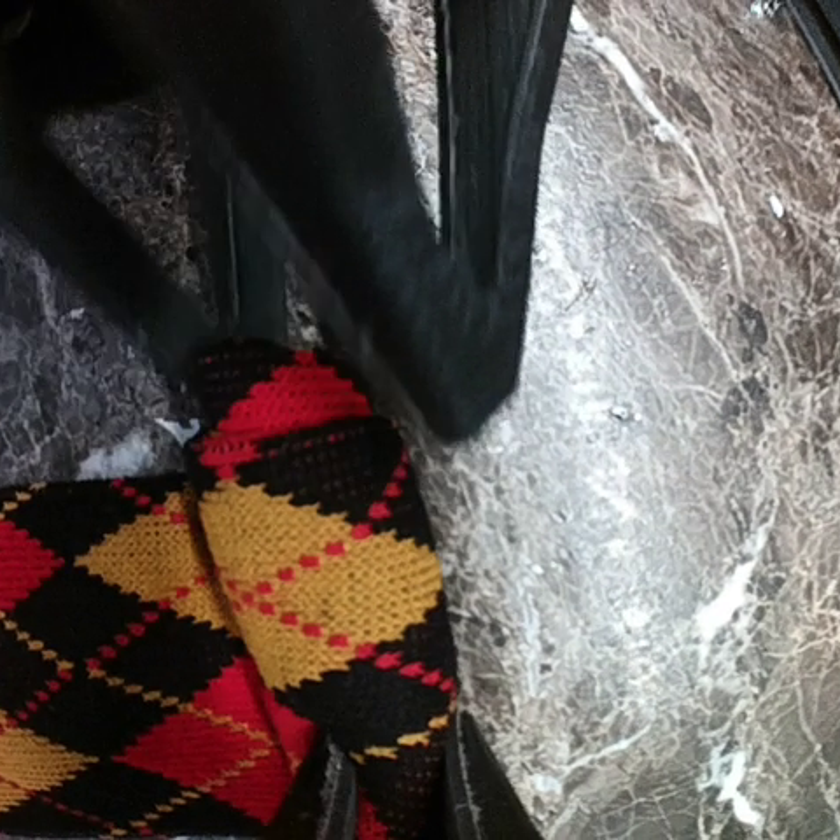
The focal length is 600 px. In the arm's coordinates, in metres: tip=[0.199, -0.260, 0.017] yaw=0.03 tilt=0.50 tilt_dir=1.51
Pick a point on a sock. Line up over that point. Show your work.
Sock: at (88, 657)
Spot straight below the gripper: (397, 716)
Offset right in the picture ≈ -0.058 m
Offset up in the picture ≈ 0.012 m
Picture right, in the arm's axes = (cos(yaw), sin(yaw)) = (cos(0.03), sin(0.03)) = (1.000, 0.030)
Picture up, in the arm's axes = (-sin(yaw), cos(yaw)) = (-0.030, 1.000)
Move = offset right * picture right + offset up * picture up = -0.058 * (1.000, 0.030) + 0.012 * (-0.030, 1.000) = (-0.058, 0.010) m
Goal = tip + move = (0.199, -0.260) + (-0.058, 0.010) = (0.141, -0.250) m
Distance to move = sqrt((-0.058)^2 + 0.010^2) = 0.059 m
Lined up to begin with (within 0.02 m)? 0.059 >= 0.02, so no
